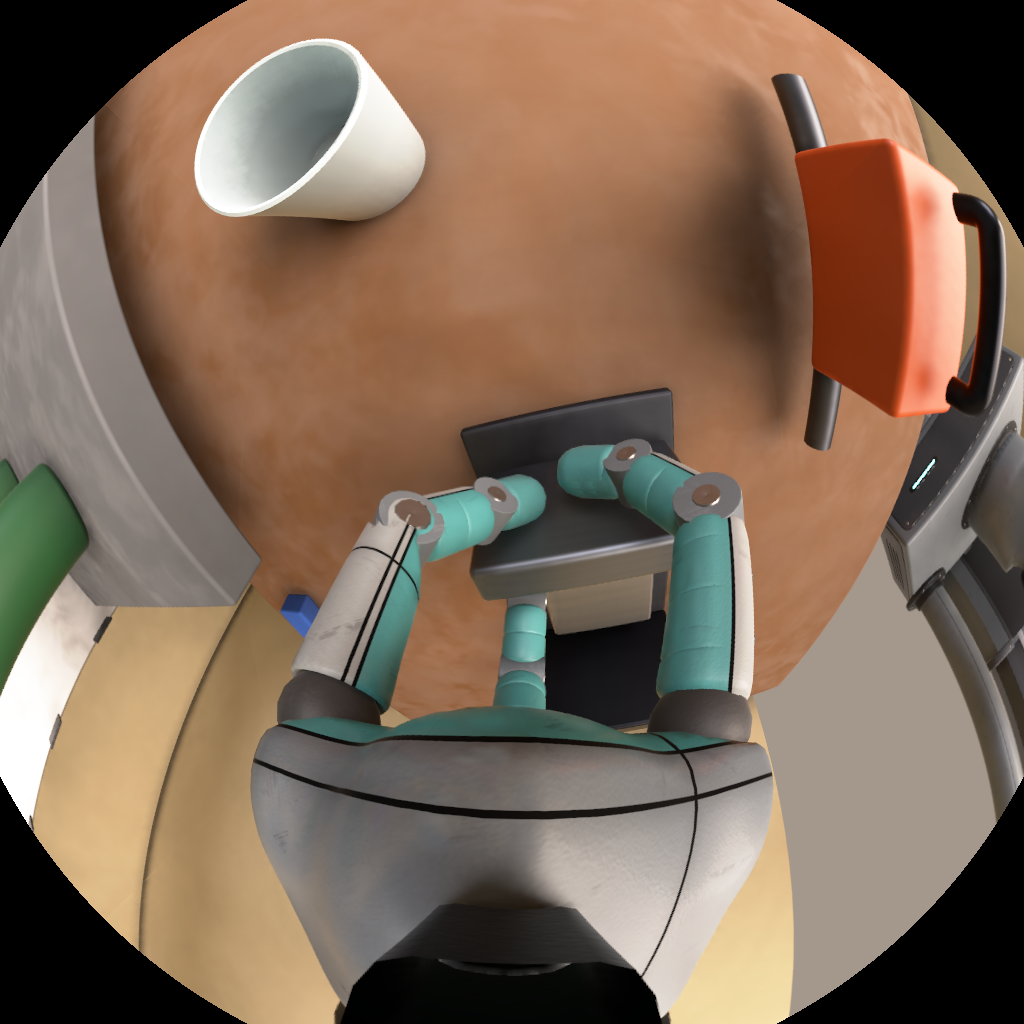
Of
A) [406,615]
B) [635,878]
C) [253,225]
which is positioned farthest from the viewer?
[253,225]

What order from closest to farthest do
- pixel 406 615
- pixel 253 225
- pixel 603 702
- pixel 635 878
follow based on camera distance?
pixel 635 878 → pixel 406 615 → pixel 253 225 → pixel 603 702

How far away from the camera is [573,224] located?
0.100 metres

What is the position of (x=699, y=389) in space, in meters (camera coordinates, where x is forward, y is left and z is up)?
(0.140, -0.088, 0.058)

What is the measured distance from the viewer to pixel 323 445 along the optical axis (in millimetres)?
165

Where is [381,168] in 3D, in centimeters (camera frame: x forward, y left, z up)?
(6.0, 3.8, 10.0)

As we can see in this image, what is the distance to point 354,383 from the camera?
144 millimetres

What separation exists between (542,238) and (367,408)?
0.359 feet

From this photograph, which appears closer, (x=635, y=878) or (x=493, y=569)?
(x=635, y=878)

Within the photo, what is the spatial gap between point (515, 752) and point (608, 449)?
0.097 m

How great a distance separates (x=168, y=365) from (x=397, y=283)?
16.5cm

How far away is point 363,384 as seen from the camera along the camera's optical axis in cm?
14.4

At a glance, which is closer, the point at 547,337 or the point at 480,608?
the point at 547,337

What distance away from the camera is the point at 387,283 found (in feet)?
0.380

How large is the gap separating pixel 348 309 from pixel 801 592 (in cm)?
39.7

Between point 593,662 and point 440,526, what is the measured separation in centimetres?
18.3

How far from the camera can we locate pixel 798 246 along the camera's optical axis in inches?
3.41

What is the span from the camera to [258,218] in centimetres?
8.7

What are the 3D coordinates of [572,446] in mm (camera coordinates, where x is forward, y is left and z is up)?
(158, -28, 30)

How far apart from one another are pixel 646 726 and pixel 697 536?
0.584ft

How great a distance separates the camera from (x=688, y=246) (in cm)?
10.0

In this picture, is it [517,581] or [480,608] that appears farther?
[480,608]

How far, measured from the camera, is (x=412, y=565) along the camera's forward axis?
0.239 feet
